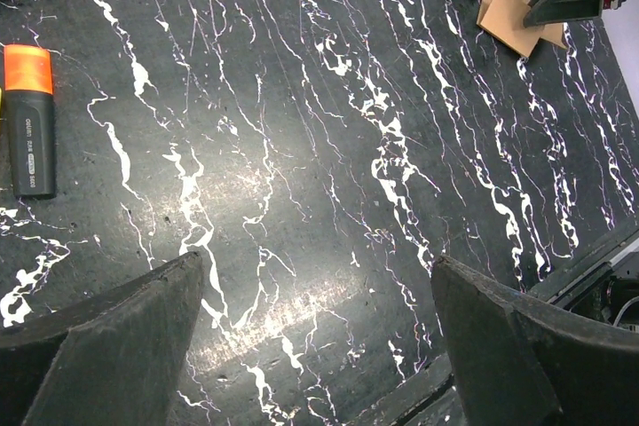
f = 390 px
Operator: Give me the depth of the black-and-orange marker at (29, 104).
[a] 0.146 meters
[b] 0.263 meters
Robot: [b]
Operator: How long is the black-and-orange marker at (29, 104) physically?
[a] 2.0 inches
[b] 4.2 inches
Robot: [b]
